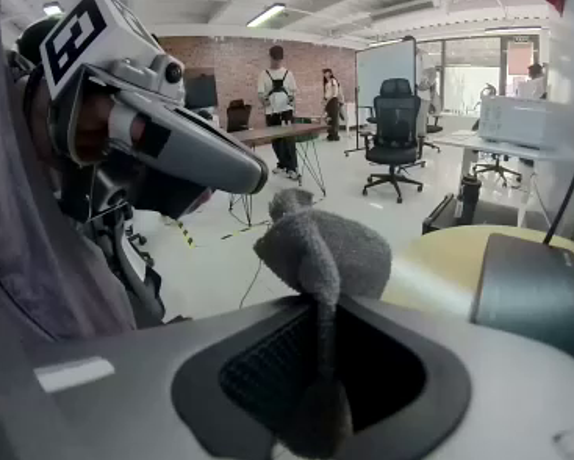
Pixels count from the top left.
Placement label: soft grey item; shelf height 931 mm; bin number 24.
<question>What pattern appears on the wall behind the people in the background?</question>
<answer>The wall displays a reddish-brown brick pattern.</answer>
<question>camera-to-pixel (324, 196) minus camera-to-pixel (513, 110)?</question>
<answer>1.74 m</answer>
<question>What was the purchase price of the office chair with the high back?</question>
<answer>The price of the chair cannot be determined from the photo.</answer>
<question>How much more distant than the spot at (532, 294) is pixel (405, 160)?</question>
<answer>1.69 m</answer>
<question>How far away does pixel (329, 161) sit from the point where this was shot?</question>
<answer>3.36 m</answer>
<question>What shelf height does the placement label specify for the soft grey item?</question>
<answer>931 mm.</answer>
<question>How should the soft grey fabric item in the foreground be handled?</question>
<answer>It should be gripped gently but securely around its thicker part, so that the fabric is not pulled or snagged.</answer>
<question>As seen in the photo, which lies farther from the camera: pixel (243, 21) or the grey cloth at (321, 247)?</question>
<answer>pixel (243, 21)</answer>
